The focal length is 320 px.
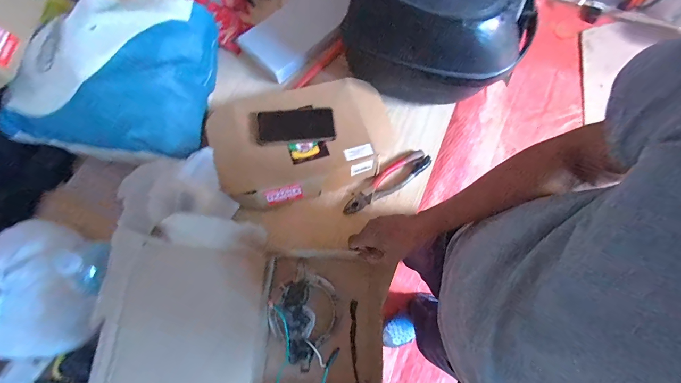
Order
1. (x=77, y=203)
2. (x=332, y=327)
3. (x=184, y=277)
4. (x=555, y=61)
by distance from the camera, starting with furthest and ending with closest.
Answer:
(x=555, y=61), (x=77, y=203), (x=332, y=327), (x=184, y=277)

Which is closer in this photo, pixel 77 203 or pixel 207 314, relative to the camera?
pixel 207 314

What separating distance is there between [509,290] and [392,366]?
1209 millimetres

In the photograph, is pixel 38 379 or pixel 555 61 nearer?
pixel 38 379

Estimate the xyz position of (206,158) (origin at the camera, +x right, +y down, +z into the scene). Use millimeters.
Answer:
(-273, -68, 645)

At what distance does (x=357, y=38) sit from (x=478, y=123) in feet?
3.950

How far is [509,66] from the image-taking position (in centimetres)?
66.1

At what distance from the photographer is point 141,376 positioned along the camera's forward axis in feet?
1.542

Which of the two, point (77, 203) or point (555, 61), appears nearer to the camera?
point (77, 203)

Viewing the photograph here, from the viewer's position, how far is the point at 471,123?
1.646m

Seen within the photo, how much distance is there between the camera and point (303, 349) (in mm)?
456

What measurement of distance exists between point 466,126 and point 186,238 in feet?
4.935

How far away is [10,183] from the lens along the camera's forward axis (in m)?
0.724

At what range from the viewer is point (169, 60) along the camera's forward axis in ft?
2.070

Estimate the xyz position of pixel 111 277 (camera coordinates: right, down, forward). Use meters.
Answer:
(-0.352, 0.132, 0.486)

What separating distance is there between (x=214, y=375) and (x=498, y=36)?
797 millimetres

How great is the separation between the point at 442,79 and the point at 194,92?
1.705 feet

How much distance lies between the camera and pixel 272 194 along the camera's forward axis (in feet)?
2.162

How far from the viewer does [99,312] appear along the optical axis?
1.519ft

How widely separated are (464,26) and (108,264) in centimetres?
70.4

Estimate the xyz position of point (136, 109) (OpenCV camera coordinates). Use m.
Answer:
(-0.375, -0.151, 0.580)

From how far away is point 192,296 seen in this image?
0.565 meters

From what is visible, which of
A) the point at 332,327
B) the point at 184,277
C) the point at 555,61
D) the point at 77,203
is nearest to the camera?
the point at 184,277
